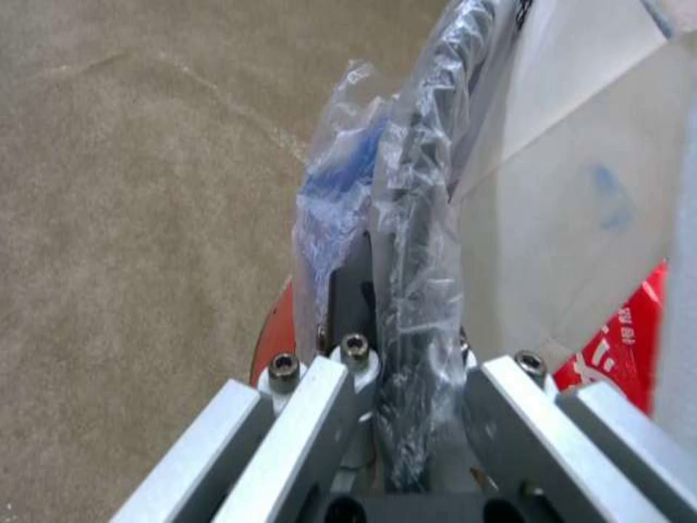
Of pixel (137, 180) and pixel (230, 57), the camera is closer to pixel (137, 180).
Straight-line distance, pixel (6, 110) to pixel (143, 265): 349 mm.
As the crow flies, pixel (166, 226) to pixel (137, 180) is 92 mm.
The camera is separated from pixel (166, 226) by 577 mm.
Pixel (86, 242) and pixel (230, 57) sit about 454 mm from each other.
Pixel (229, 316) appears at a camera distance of 532 mm.
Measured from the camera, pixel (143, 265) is 537 mm away.
